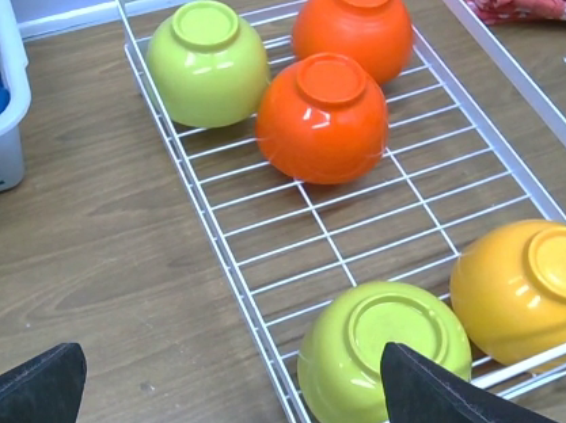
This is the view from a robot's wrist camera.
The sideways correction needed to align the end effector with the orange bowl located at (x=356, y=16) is 93 mm right.
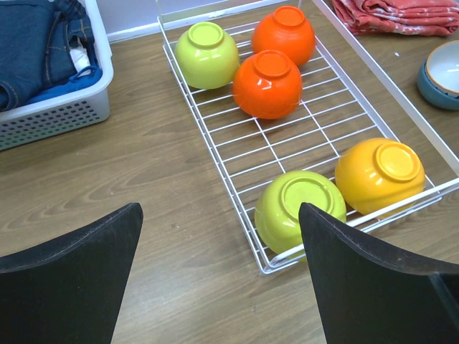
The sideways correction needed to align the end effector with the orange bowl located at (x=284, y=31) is 90 mm right.
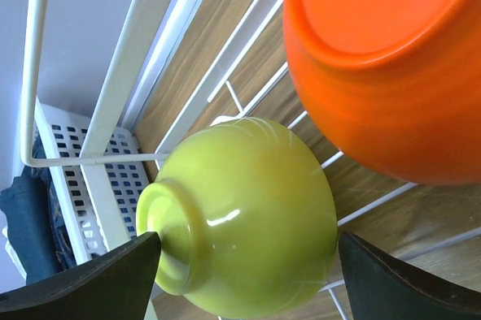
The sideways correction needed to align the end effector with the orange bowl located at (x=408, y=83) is 42 mm right.
